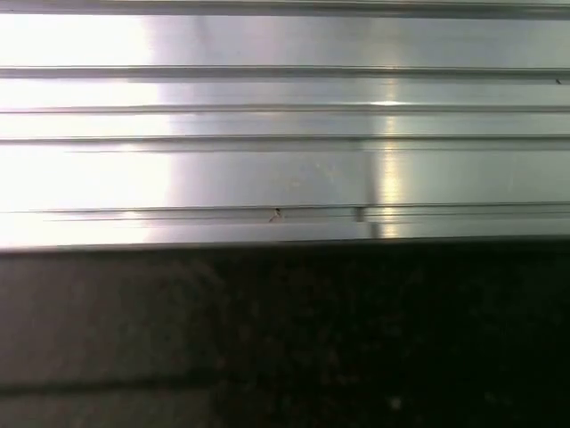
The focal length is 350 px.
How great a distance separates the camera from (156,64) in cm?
19.4

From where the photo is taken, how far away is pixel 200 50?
0.195 m

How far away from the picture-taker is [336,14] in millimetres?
201

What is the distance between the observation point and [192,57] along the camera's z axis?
0.195 m

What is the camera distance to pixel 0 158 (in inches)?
7.31
